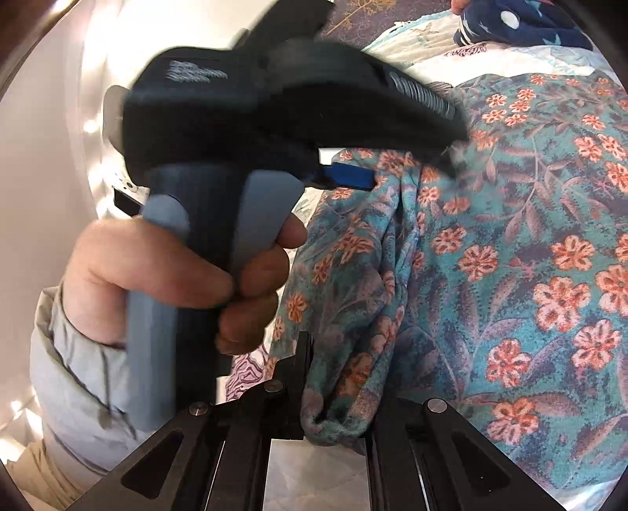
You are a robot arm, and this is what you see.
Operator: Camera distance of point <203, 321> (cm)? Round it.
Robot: Roughly 8 centimeters
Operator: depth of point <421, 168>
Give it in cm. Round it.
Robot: Roughly 14 centimeters
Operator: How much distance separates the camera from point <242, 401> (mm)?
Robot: Roughly 75 millimeters
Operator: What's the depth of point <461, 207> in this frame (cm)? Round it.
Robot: Roughly 11 centimeters
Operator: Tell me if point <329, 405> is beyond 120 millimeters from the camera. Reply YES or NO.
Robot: NO
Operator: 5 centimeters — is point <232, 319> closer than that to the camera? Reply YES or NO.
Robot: NO
